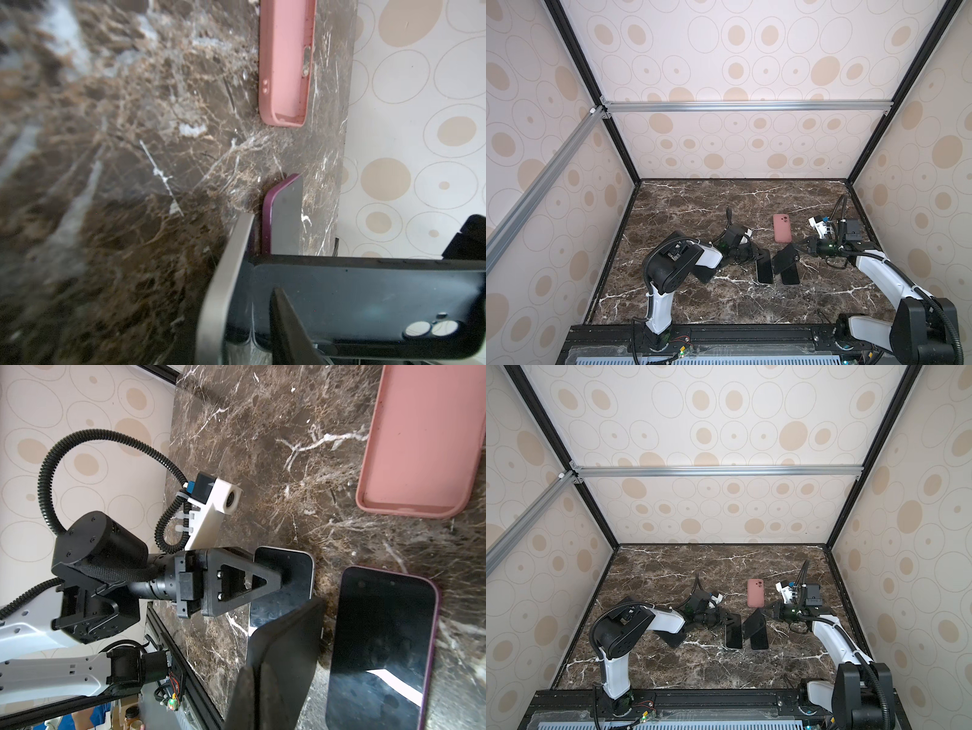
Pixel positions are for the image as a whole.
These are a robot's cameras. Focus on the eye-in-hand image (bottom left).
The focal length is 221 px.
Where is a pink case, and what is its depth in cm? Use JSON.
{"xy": [428, 441], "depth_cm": 16.1}
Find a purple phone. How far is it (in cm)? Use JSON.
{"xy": [383, 653], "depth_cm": 17.0}
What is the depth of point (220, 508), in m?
0.246
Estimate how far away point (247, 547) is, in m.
0.334
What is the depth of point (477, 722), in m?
0.133
